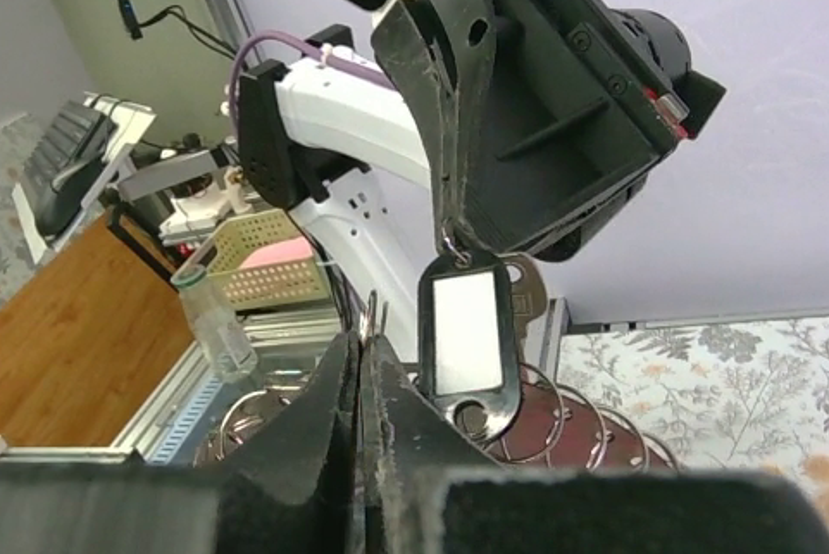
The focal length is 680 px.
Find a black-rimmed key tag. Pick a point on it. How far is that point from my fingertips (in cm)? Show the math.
Where the fingertips would meet: at (363, 346), depth ≈ 14.9 cm
Black-rimmed key tag: at (469, 358), depth ≈ 14.8 cm
Forward = object depth − fingertip depth = 14.8 − 14.9 = -0.1 cm
Right of the fingertips ≈ 2.3 cm
Down from the fingertips ≈ 0.3 cm
Total distance = √(forward² + right² + down²) = √((-0.1)² + 2.3² + 0.3²) = 2.3 cm
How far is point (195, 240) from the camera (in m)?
1.545
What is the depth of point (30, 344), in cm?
202.6
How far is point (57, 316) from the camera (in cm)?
214.5
